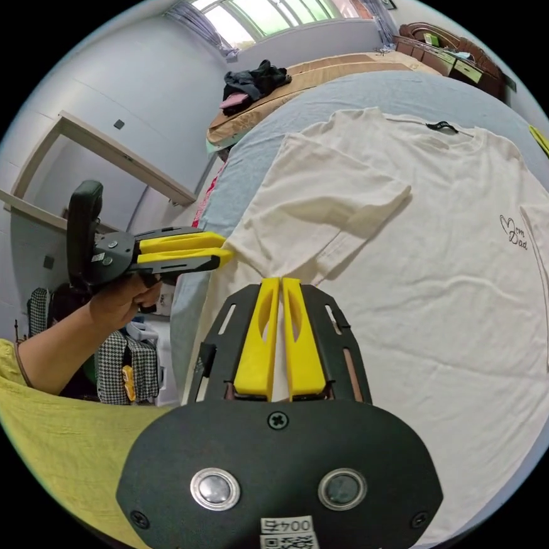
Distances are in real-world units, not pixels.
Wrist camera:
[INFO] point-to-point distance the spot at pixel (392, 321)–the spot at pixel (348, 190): 7.4 in
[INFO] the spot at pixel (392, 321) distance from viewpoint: 6.3 in
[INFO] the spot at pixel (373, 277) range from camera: 7.2 in
